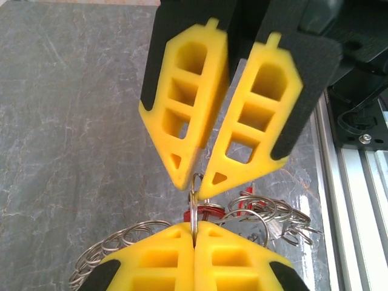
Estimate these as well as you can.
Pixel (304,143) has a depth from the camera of 32.7cm.
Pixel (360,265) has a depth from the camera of 24.6cm.
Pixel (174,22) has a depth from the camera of 8.1cm.
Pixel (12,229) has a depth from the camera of 28.4cm.
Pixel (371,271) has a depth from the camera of 24.3cm.
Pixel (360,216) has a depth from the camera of 27.2cm.
